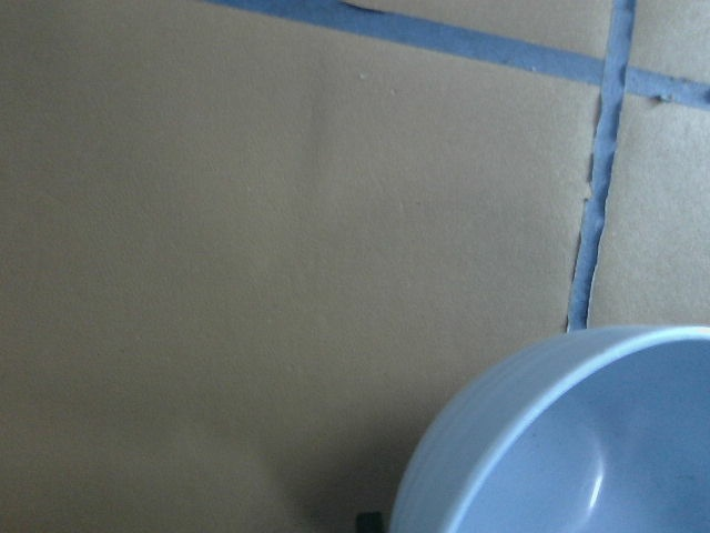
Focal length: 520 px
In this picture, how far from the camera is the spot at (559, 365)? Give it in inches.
~5.1 in
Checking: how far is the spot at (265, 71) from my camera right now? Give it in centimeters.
~16.9 cm
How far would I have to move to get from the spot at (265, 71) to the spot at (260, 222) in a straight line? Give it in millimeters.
~49 mm
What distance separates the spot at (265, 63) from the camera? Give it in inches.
~6.7 in
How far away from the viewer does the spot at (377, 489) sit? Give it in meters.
~0.187 m
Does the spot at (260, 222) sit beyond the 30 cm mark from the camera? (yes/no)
No
